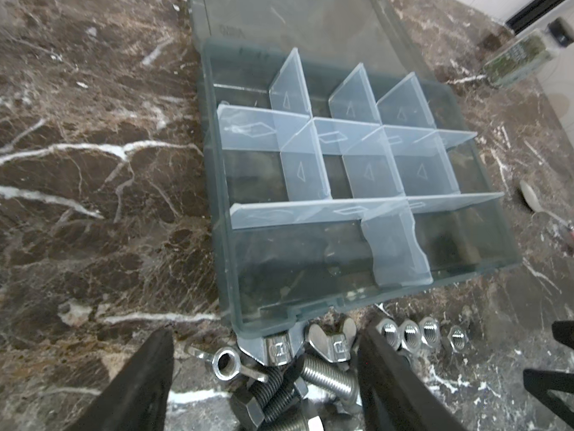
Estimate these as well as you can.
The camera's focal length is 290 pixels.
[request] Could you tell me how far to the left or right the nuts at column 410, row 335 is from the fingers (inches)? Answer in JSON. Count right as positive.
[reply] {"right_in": 5.1}
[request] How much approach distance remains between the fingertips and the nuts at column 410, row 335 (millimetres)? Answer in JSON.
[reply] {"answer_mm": 104}
